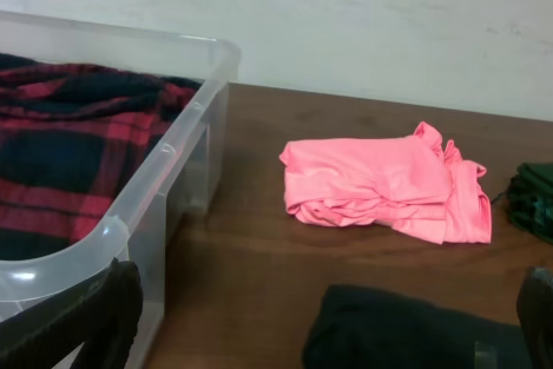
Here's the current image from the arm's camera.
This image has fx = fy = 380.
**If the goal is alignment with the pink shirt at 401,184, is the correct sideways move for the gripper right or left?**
right

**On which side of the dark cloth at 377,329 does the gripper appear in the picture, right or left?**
left

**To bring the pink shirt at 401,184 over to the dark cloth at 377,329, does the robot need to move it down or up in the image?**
down

